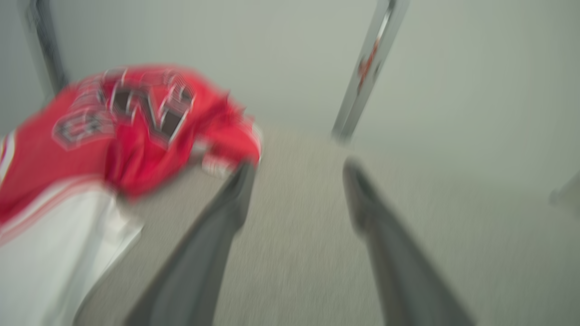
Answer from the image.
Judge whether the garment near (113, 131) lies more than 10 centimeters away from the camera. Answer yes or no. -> Yes.
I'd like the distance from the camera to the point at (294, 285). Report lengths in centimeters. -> 19.8 centimeters.
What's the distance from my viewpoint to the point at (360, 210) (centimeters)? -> I'd estimate 8.2 centimeters.
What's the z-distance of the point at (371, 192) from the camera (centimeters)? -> It's about 8.6 centimeters away.
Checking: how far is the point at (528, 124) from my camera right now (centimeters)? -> 71.9 centimeters or so.
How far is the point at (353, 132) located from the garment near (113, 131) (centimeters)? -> Around 70.5 centimeters, point to point.
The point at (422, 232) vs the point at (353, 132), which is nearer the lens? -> The point at (422, 232) is closer to the camera.
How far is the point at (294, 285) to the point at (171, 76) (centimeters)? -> It's about 27.2 centimeters.
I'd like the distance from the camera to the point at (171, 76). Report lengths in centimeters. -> I'd say 27.0 centimeters.
